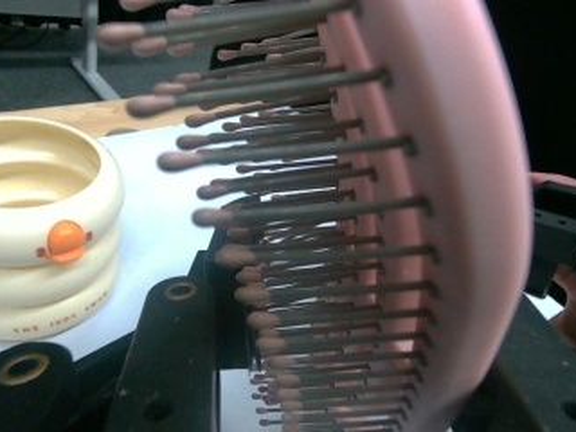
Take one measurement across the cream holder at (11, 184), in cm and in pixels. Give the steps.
True size ≈ 12.4 cm
Edge pixels: (9, 117), (9, 339)
Size in the image = 339 - 117 = 222 px
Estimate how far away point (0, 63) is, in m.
1.584
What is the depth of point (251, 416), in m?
0.237
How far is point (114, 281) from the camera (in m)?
0.257
